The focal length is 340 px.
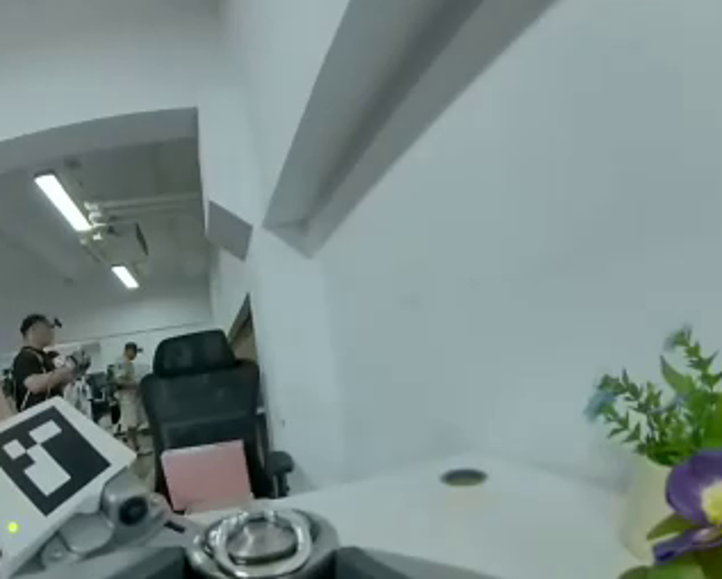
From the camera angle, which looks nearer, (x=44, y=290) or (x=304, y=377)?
(x=304, y=377)

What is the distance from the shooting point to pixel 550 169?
0.444 metres

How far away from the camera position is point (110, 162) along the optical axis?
253.6 cm

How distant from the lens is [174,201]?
10.953 ft

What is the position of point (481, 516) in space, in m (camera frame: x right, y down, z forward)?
(0.147, 0.236, 0.332)

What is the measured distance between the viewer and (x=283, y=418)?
1113mm

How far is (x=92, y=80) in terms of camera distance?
1.269m

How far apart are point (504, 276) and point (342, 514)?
400mm

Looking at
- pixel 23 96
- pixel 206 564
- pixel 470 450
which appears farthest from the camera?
pixel 23 96

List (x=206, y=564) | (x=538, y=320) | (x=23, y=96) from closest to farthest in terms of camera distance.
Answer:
(x=206, y=564)
(x=538, y=320)
(x=23, y=96)

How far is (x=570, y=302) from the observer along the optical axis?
431 millimetres

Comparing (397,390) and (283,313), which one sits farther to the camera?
(283,313)

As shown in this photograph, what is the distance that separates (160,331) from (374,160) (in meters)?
3.993

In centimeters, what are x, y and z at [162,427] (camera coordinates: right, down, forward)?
(-77.1, 52.7, 112.3)

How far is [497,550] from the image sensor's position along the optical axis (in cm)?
26.3

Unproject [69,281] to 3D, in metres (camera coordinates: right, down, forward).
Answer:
(-3.671, -0.318, 3.478)

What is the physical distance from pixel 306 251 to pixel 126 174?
2594mm

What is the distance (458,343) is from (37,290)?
506.9 centimetres

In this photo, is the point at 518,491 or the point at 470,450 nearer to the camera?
the point at 518,491

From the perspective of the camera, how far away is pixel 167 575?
0.198ft

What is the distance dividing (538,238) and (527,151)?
0.114 meters

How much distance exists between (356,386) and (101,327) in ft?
13.326

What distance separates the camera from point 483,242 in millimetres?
559
